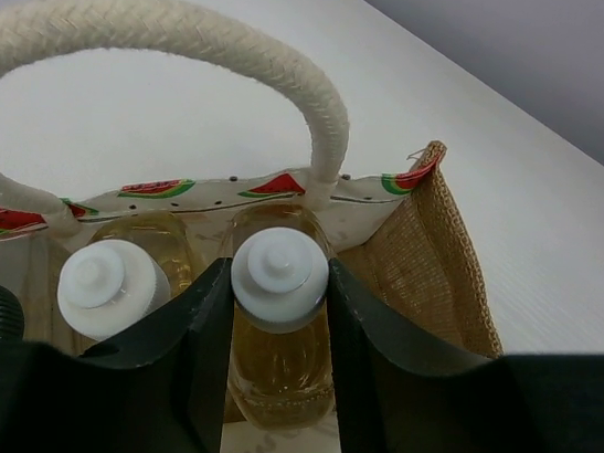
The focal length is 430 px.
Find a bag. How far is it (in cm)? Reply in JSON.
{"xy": [393, 227], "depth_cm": 23.1}
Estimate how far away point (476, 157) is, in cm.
35.7
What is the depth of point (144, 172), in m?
0.350
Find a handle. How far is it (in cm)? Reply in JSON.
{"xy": [64, 22], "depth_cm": 6.5}
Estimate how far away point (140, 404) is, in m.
0.054
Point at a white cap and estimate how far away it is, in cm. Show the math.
Position in the image: (281, 265)
Opposite edges: (279, 228), (279, 333)
Size in the image = 333 - 228 = 105 px
Actual size ≈ 3.1 cm
Depth = focal length × actual size / size in the image = 430 × 3.1 / 105 = 12.7 cm
